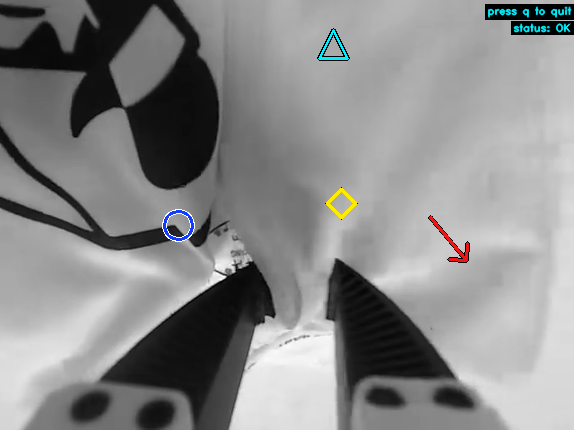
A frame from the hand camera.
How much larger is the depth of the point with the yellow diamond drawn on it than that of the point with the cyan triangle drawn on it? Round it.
It's 2 centimetres farther away.
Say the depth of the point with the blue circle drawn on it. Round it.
It's about 15 centimetres away.
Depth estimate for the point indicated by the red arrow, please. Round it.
16 centimetres or so.
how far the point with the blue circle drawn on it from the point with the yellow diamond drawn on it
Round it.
roughly 6 centimetres
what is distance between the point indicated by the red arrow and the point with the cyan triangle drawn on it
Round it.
About 10 centimetres, straight-line.
